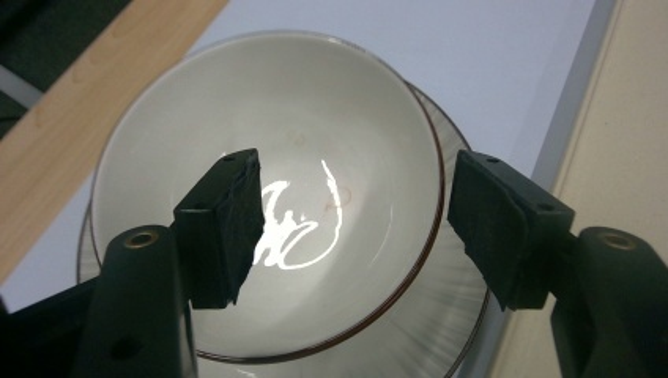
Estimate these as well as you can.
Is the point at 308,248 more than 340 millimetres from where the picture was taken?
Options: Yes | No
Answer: No
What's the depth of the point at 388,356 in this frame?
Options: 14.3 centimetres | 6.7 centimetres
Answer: 14.3 centimetres
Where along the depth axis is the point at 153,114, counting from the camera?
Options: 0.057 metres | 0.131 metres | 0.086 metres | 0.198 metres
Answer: 0.131 metres
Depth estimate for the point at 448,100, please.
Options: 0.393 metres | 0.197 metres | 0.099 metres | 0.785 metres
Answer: 0.197 metres
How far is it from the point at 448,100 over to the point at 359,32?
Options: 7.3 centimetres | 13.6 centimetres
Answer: 7.3 centimetres
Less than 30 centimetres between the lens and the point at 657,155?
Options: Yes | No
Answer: Yes
